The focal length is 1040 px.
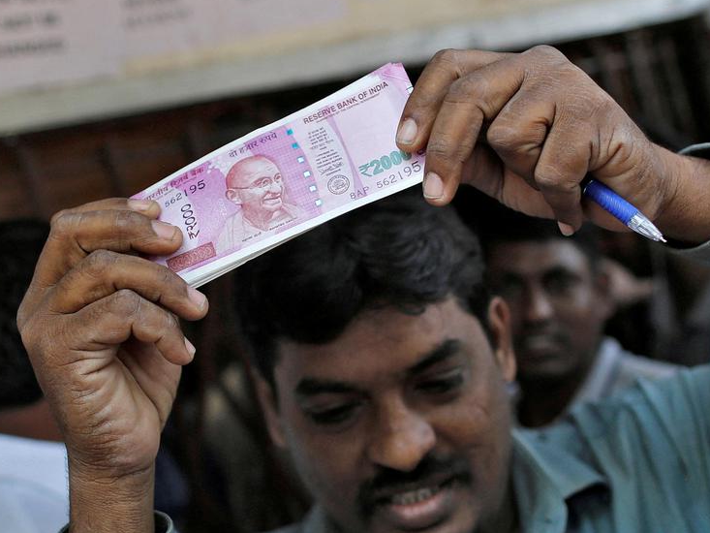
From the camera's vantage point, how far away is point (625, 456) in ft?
5.93

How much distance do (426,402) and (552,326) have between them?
1.00 m

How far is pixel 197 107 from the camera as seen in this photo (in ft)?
8.74

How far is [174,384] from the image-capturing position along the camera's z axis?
1503 millimetres

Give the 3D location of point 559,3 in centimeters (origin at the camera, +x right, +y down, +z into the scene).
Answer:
(60, -78, 305)

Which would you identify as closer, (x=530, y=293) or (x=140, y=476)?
(x=140, y=476)

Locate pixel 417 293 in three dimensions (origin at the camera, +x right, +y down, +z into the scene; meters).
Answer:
(0.11, 0.05, 1.80)

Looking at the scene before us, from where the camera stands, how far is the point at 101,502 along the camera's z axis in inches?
55.2

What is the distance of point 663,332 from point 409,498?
5.87 feet

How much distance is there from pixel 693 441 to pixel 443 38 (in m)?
1.51

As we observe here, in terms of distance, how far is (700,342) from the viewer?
2960 millimetres

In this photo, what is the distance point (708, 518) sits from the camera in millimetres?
1678

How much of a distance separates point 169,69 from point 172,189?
1.31 meters

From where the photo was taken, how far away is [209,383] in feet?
8.77

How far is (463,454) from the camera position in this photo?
5.80 ft

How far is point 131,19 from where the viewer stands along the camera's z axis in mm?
2538

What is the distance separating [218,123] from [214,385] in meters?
0.67

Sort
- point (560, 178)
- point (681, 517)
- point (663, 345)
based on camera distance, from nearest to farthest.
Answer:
1. point (560, 178)
2. point (681, 517)
3. point (663, 345)

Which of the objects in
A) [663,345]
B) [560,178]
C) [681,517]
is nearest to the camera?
[560,178]

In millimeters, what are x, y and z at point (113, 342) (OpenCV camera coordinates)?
(-306, 97, 1329)

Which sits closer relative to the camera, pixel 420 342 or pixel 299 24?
pixel 420 342

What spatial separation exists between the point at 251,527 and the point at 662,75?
1878 mm

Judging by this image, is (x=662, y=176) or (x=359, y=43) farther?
(x=359, y=43)
